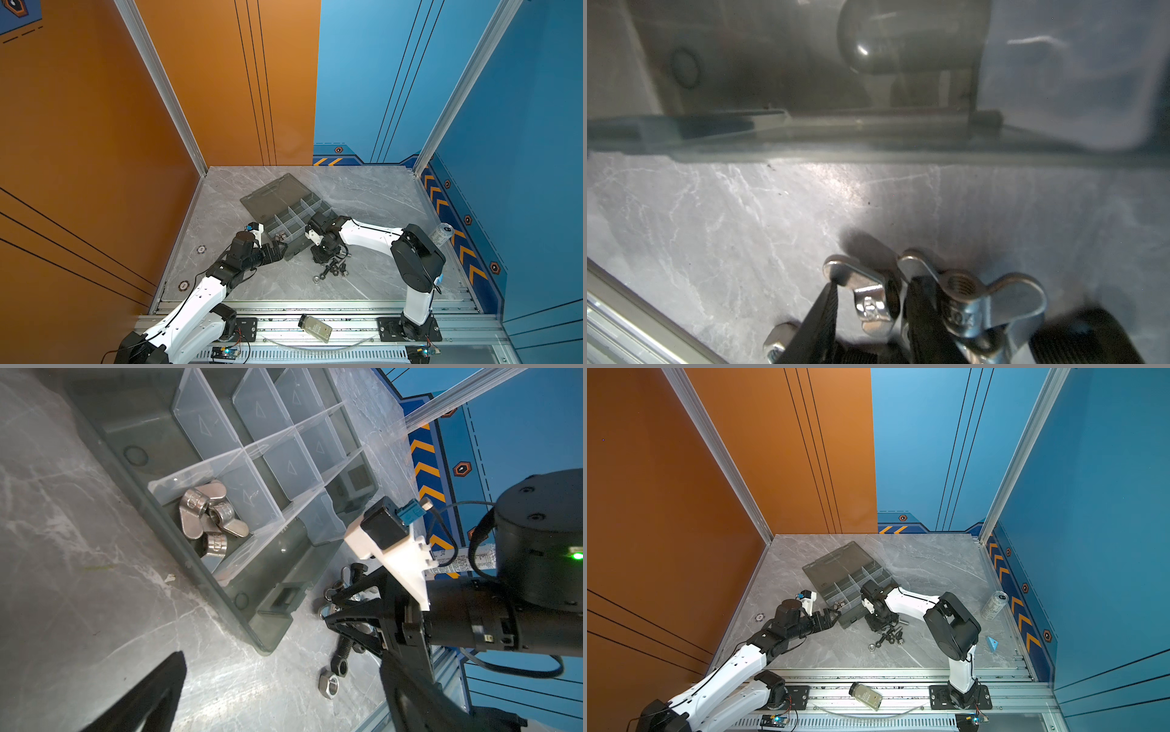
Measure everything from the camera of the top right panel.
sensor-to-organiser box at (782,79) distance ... 0.084 m.
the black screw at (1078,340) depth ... 0.084 m.
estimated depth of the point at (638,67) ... 0.094 m.
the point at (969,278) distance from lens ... 0.090 m.
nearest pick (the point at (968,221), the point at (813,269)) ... The point at (968,221).
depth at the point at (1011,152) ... 0.075 m.
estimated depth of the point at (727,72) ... 0.087 m.
